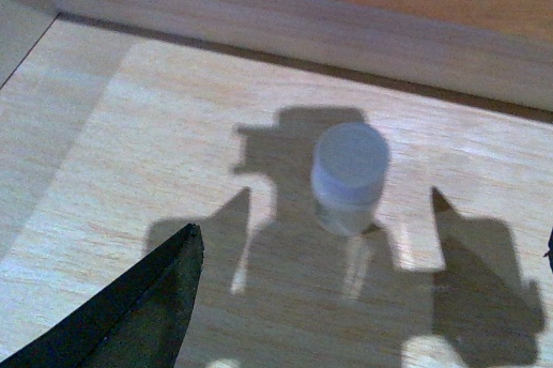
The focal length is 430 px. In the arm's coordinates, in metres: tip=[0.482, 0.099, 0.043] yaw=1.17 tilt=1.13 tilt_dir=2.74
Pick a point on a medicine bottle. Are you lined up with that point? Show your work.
Medicine bottle: at (349, 178)
Spot straight below the gripper: (353, 319)
Error right in the image: about -0.004 m
Error up in the image: about 0.031 m
Image right, in the arm's axes = (cos(yaw), sin(yaw)) = (cos(1.17), sin(1.17)) = (0.390, 0.921)
Image up, in the arm's axes = (-sin(yaw), cos(yaw)) = (-0.921, 0.390)
Move = error right * image right + error up * image up = -0.004 * (0.390, 0.921) + 0.031 * (-0.921, 0.390) = (-0.030, 0.008) m
Goal = tip + move = (0.482, 0.099) + (-0.030, 0.008) = (0.452, 0.107) m
Length of the move = sqrt((-0.030)^2 + 0.008^2) = 0.031 m
Lined up (within 0.02 m)? 0.031 >= 0.02, so no
